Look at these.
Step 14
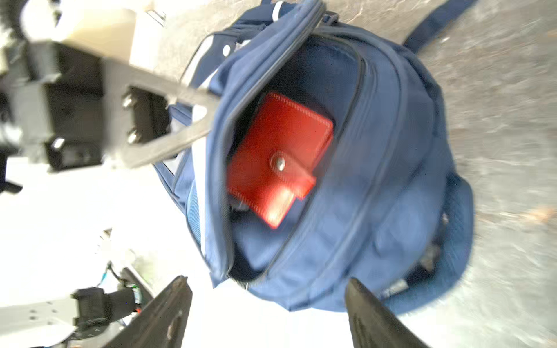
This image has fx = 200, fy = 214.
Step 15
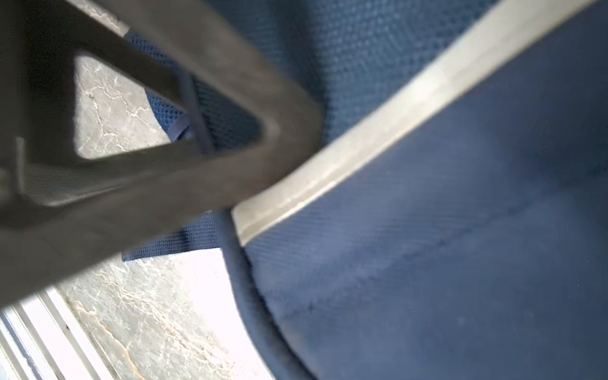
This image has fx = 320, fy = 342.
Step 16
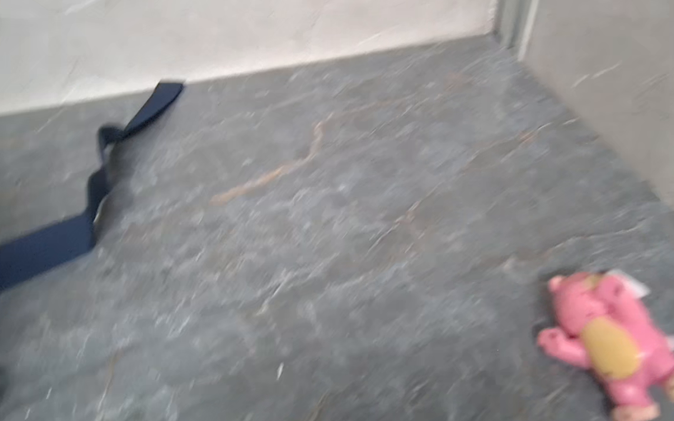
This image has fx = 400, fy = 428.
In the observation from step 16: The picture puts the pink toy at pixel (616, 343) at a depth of 15.7 cm.
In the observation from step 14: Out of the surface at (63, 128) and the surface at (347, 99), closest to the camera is the surface at (63, 128).
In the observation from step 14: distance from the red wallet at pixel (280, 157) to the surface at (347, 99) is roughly 6.1 cm
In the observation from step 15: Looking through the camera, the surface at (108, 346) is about 24.9 cm away.
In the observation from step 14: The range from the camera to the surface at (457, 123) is 22.2 cm.
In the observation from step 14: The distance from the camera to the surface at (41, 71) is 10.4 cm.
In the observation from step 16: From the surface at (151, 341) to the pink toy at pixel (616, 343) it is 22.5 cm.
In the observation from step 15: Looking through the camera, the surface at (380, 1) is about 6.2 cm away.
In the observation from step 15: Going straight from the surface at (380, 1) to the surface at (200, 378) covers 24.4 cm.
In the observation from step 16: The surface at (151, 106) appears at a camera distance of 37.5 cm.
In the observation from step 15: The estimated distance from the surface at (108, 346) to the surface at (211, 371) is 9.3 cm.
